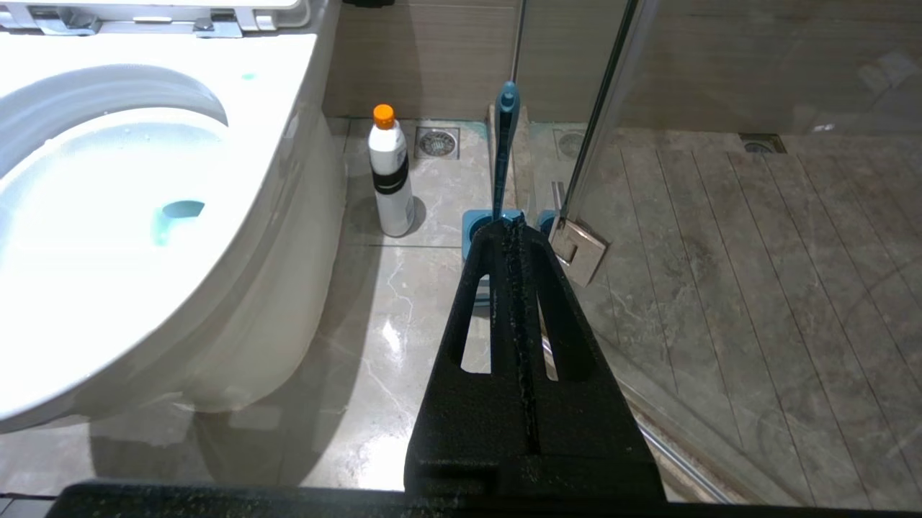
Query: If the toilet and the floor drain got mixed up and traded places, where would the toilet sit relative to the floor drain afterward, right or left?
a) left
b) right
Result: b
Query: Consider two claims. First: the toilet is farther from the lens than the floor drain. Second: the floor drain is farther from the lens than the toilet. Which one is correct, the first claim or the second claim?
a) the first claim
b) the second claim
Result: b
Query: Does a tool sliding straight from the white bottle at column 385, row 137 to the toilet move toward the image's left edge?
a) yes
b) no
Result: a
Query: When painting this scene from back to front, would the toilet be painted after the floor drain?
a) no
b) yes
Result: b
